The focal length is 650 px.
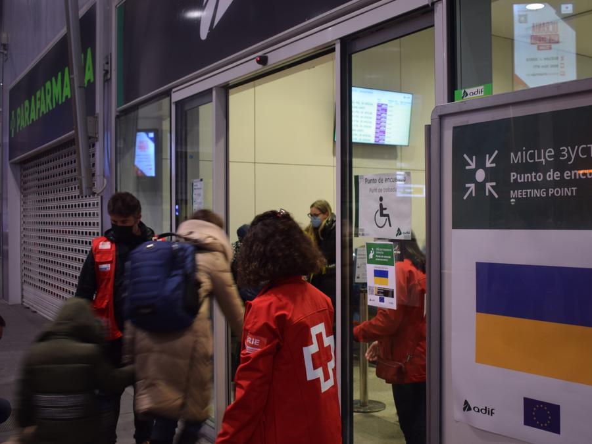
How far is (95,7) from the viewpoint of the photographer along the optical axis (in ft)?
26.4

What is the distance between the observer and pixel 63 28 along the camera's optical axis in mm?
9455

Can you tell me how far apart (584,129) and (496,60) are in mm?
1086

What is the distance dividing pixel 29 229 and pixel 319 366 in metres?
11.5

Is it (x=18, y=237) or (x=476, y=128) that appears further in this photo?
(x=18, y=237)

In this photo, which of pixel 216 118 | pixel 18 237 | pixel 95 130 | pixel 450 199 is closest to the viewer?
pixel 450 199

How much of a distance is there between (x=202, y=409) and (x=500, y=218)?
1.60 meters

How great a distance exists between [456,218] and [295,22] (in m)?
2.38

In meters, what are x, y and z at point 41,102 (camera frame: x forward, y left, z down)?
(10.53, 4.00, -1.89)

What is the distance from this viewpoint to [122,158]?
7292mm

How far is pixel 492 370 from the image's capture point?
2.25 meters

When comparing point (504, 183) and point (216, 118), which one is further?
point (216, 118)

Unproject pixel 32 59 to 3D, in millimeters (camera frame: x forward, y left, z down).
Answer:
(11469, 4512, -2788)

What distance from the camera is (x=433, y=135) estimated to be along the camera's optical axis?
96.8 inches

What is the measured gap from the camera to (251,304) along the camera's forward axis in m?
2.56

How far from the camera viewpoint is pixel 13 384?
6860 mm

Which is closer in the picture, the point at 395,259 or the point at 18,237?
the point at 395,259

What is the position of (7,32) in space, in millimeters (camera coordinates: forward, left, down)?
(13494, 5801, -3818)

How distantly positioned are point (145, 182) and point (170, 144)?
88cm

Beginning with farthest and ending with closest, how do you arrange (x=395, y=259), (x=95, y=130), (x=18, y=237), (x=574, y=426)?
(x=18, y=237) > (x=95, y=130) > (x=395, y=259) > (x=574, y=426)

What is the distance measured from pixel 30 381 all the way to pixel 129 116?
5.19 m

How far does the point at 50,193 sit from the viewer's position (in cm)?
1103

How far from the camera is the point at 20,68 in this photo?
12417 millimetres
